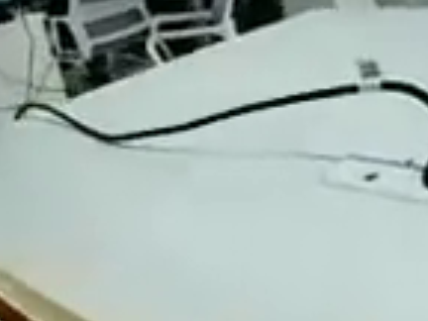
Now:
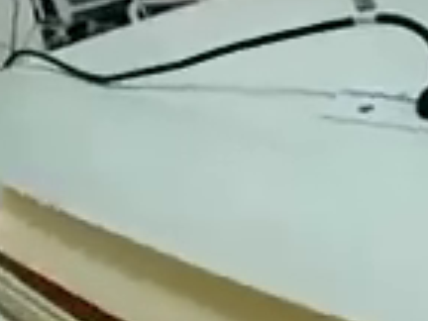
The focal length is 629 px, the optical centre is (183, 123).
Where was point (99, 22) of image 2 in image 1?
[118, 54]
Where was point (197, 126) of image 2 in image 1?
[201, 195]
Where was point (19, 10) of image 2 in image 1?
[35, 49]
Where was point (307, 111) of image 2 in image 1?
[313, 178]
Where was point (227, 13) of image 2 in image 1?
[237, 65]
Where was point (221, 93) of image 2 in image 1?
[227, 155]
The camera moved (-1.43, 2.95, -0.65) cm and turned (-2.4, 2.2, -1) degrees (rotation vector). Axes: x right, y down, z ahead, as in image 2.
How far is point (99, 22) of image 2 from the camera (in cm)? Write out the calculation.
Match in image 1: (118, 54)
Lens distortion: small
Corrected for the turn = (118, 54) rotated by (2.4, -2.2, 1) degrees = (95, 25)
Parallax in x = 95 - 99 = -4 px, too small to triangulate
Depth by eye: about 292.7 cm
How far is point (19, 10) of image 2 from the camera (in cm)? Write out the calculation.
Match in image 1: (35, 49)
Lens distortion: too large to triangulate
Depth by eye: about 198.0 cm
